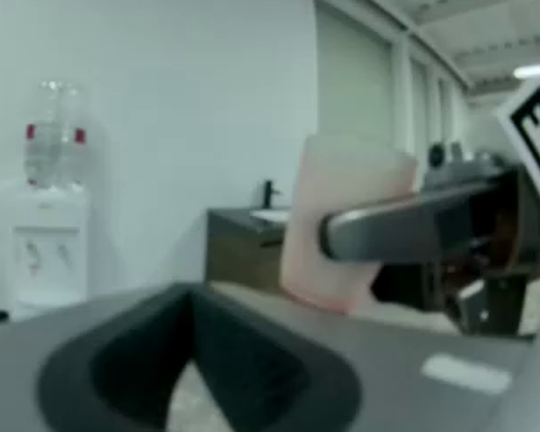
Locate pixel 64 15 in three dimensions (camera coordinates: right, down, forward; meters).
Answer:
(-0.969, -0.973, 0.801)

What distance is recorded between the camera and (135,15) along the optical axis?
1.036m

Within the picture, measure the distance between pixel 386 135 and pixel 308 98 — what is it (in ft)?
5.486

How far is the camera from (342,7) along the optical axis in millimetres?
2231

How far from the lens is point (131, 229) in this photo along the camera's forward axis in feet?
4.216

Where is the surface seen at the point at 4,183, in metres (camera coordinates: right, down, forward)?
(-1.177, -0.083, 0.824)

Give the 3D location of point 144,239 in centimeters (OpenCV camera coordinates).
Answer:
(-65.9, 15.1, 134.4)

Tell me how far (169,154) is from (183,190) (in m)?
0.218

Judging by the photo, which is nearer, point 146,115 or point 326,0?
point 146,115

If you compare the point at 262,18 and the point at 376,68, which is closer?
the point at 262,18

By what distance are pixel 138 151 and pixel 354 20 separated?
279.4 cm

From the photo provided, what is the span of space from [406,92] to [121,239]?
360.8cm

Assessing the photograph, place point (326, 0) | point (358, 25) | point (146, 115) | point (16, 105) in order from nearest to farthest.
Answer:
point (16, 105) < point (146, 115) < point (326, 0) < point (358, 25)

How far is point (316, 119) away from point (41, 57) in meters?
1.910

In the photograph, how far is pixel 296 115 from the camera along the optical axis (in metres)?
1.910

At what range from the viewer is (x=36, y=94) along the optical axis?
2.179 ft

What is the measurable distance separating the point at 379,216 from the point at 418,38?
186.53 inches

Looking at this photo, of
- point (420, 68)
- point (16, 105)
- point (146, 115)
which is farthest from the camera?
point (420, 68)

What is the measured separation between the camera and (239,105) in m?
1.577

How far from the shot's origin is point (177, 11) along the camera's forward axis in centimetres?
118.5

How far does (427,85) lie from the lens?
403.4 centimetres

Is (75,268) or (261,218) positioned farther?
(261,218)

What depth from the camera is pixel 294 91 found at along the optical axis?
1867 mm
